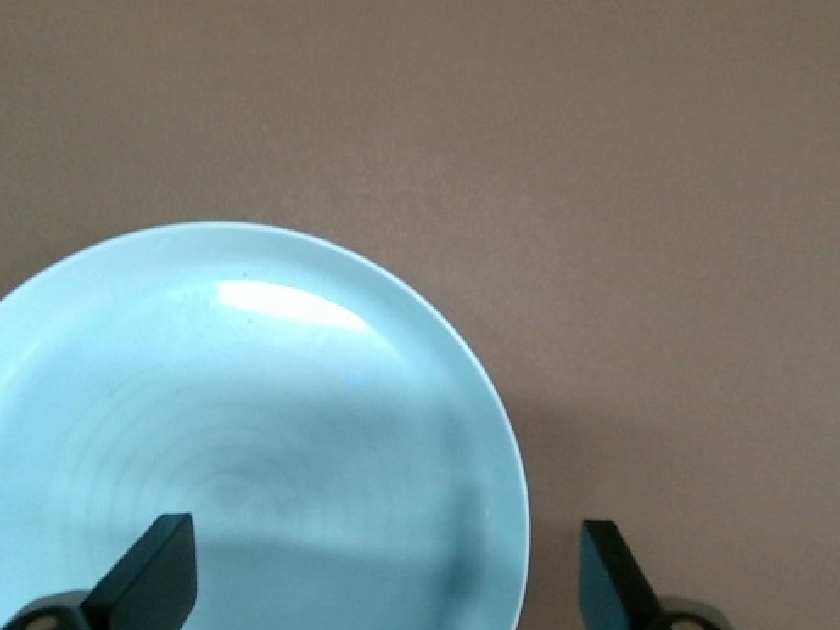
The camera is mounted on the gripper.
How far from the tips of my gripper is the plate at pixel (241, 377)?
Right now, the plate at pixel (241, 377) is 0.077 m from the gripper tips.
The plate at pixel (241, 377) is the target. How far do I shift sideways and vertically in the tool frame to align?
To center the plate at pixel (241, 377) on the tool axis, the gripper moves 0.051 m to the left and 0.028 m up.
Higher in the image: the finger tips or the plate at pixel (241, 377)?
In the image, the plate at pixel (241, 377) appears higher than the finger tips.
